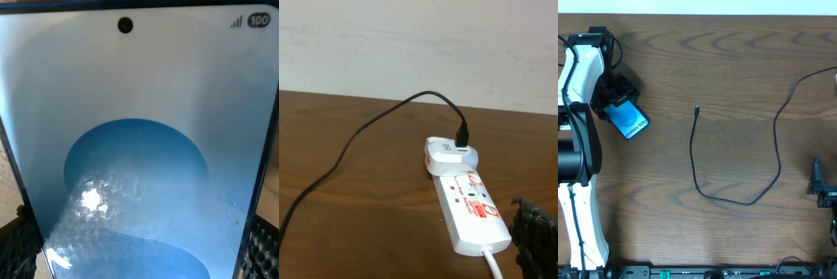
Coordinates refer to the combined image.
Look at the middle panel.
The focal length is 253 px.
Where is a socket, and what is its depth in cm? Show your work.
Location: (470, 209)
Endpoints: (444, 220), (494, 205)
Span in pixels = √((494 - 444)² + (220 - 205)²) = 52 px
Actual span ≈ 6.6 cm
Depth = focal length × actual span / span in pixels = 253 × 6.6 / 52 = 32.1 cm
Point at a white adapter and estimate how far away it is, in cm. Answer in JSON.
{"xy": [446, 151], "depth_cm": 34.8}
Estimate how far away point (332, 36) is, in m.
0.549
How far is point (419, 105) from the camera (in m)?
0.607
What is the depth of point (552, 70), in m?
0.597
